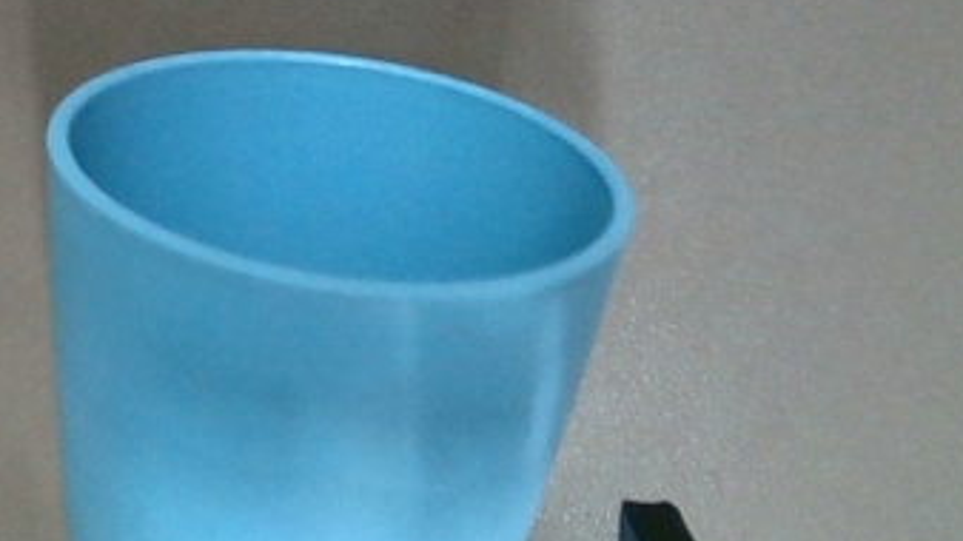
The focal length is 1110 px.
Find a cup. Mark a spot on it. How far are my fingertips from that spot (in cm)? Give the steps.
Where the fingertips would meet: pixel (296, 525), depth ~ 16.4 cm
Cup: pixel (263, 459), depth ~ 12.0 cm
Ahead = object depth - fingertip depth = 12.0 - 16.4 = -4.4 cm
Right of the fingertips ~ -0.1 cm
Down from the fingertips ~ -2.3 cm
Straight-line distance = sqrt(ahead**2 + right**2 + down**2) = sqrt((-4.4)**2 + (-0.1)**2 + (-2.3)**2) = 5.0 cm
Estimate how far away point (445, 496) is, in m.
0.12
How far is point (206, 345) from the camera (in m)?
0.12
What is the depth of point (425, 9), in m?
0.19
